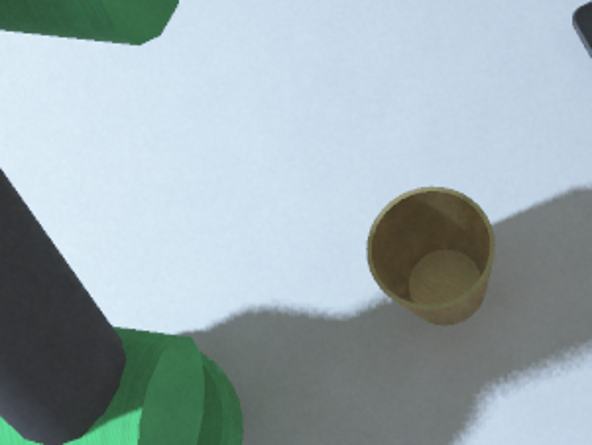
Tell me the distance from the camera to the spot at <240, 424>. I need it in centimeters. Approximately 77.6 centimeters
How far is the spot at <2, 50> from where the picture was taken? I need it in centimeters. Approximately 92.3 centimeters
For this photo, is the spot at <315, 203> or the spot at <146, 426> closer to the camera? The spot at <146, 426>
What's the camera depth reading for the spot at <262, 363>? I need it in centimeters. Approximately 79.7 centimeters
